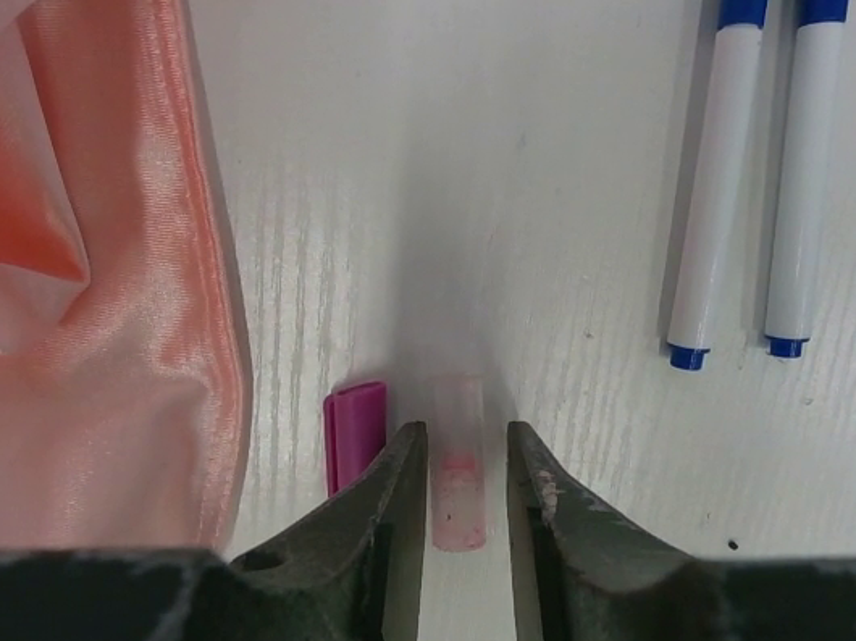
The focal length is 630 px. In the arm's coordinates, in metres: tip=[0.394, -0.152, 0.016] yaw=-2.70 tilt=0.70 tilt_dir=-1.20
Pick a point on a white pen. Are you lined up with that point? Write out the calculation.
White pen: at (696, 275)
Going straight down, the gripper lands at: (464, 434)
Error right in the picture ~ 0.052 m
Error up in the picture ~ 0.037 m
Picture right, in the arm's axes = (cos(yaw), sin(yaw)) = (cos(-2.70), sin(-2.70)) = (-0.904, -0.427)
Picture up, in the arm's axes = (-sin(yaw), cos(yaw)) = (0.427, -0.904)
Move = error right * picture right + error up * picture up = 0.052 * (-0.904, -0.427) + 0.037 * (0.427, -0.904) = (-0.031, -0.056) m
Target = tip + move = (0.394, -0.152) + (-0.031, -0.056) = (0.363, -0.208) m
Length of the move = sqrt((-0.031)**2 + (-0.056)**2) = 0.064 m
Lined up (within 0.02 m)? 0.064 >= 0.02, so no
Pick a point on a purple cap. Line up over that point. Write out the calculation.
Purple cap: at (356, 410)
Going straight down, the gripper lands at: (464, 434)
Error right in the picture ~ -0.024 m
Error up in the picture ~ 0.008 m
Picture right, in the arm's axes = (cos(yaw), sin(yaw)) = (cos(-2.70), sin(-2.70)) = (-0.904, -0.427)
Picture up, in the arm's axes = (-sin(yaw), cos(yaw)) = (0.427, -0.904)
Move = error right * picture right + error up * picture up = -0.024 * (-0.904, -0.427) + 0.008 * (0.427, -0.904) = (0.025, 0.003) m
Target = tip + move = (0.394, -0.152) + (0.025, 0.003) = (0.419, -0.149) m
Length of the move = sqrt(0.025**2 + 0.003**2) = 0.025 m
Lined up before moving (within 0.02 m)? 0.025 >= 0.02, so no
